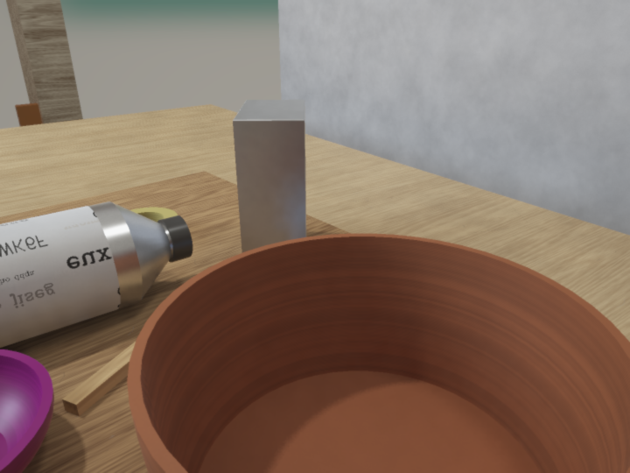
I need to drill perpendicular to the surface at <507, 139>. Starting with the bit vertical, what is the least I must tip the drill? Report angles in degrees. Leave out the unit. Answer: 90
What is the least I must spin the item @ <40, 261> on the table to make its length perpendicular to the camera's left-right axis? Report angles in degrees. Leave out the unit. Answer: 53
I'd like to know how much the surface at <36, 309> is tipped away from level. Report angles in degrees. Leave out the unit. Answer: 83
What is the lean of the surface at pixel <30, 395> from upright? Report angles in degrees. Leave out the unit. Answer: 35
